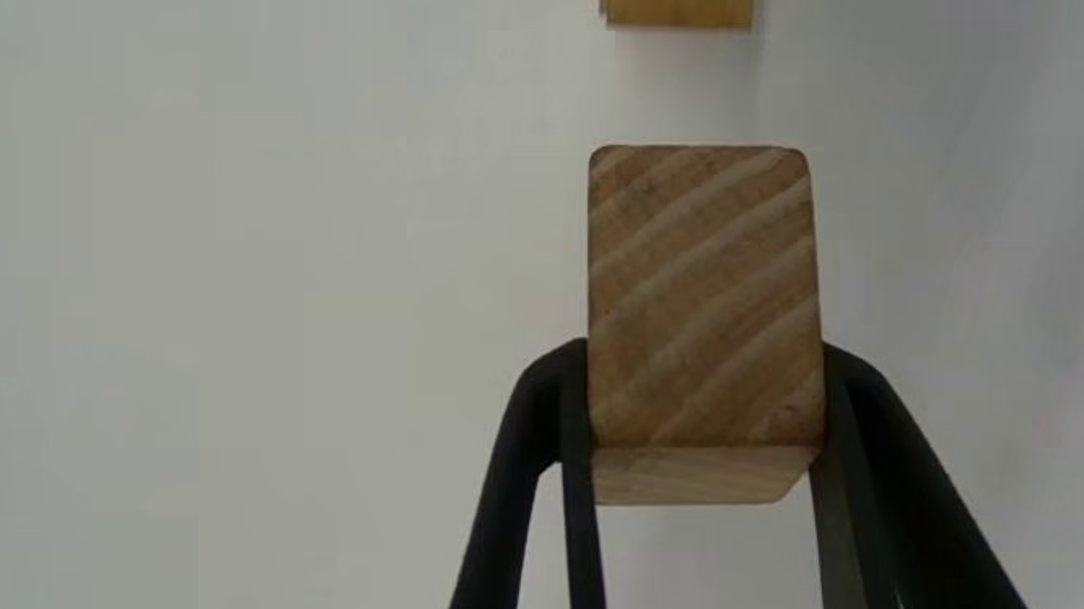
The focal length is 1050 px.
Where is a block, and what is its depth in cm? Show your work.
Location: (705, 341)
Endpoints: (590, 325), (819, 325)
Apparent span = 819 - 590 = 229 px
Actual span ≈ 2.5 cm
Depth = focal length × actual span / apparent span = 1050 × 2.5 / 229 = 11.5 cm
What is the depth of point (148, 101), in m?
0.273
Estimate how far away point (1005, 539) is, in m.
0.314
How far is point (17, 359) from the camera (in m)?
0.311
